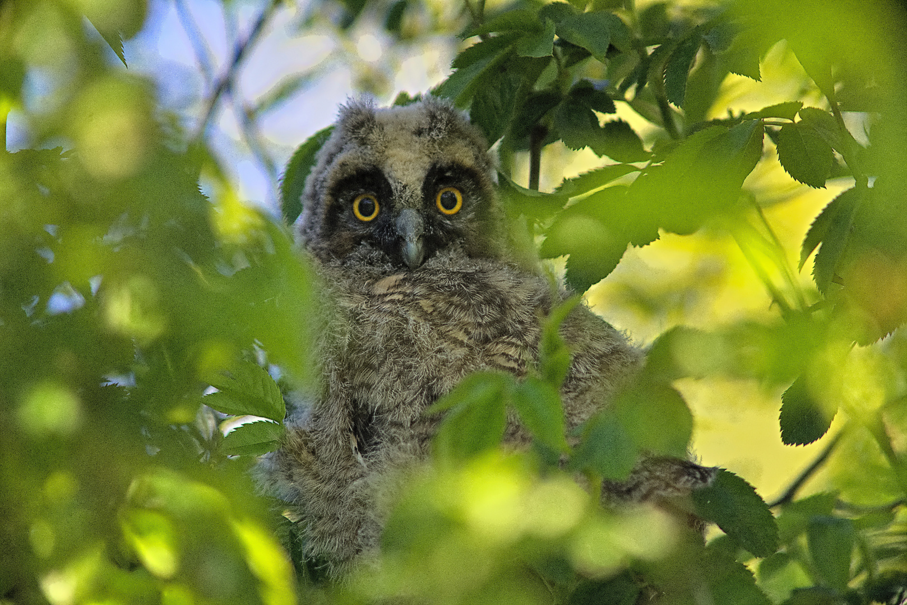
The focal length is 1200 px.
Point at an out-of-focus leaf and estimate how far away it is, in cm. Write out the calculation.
Position in the image: (698, 178)
Edges: (632, 240), (762, 128)
Span in pixels = sqrt((762 - 632)**2 + (240 - 128)**2) = 172 px
True span ~ 5.4 cm
Depth = focal length * true span / span in pixels = 1200 * 5.4 / 172 = 37.7 cm
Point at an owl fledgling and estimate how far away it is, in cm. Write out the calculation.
Position in the image: (418, 319)
Edges: (368, 552), (433, 102)
Span in pixels = sqrt((433 - 368)**2 + (552 - 102)**2) = 455 px
True span ~ 18.3 cm
Depth = focal length * true span / span in pixels = 1200 * 18.3 / 455 = 48.3 cm
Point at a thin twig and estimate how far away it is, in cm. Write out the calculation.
Position in the image: (808, 471)
Edges: (773, 507), (846, 427)
Span in pixels = sqrt((846 - 773)**2 + (507 - 427)**2) = 108 px
True span ~ 4.9 cm
Depth = focal length * true span / span in pixels = 1200 * 4.9 / 108 = 54.4 cm
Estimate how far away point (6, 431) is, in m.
0.308
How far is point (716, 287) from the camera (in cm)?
68.0
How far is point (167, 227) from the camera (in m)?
0.297
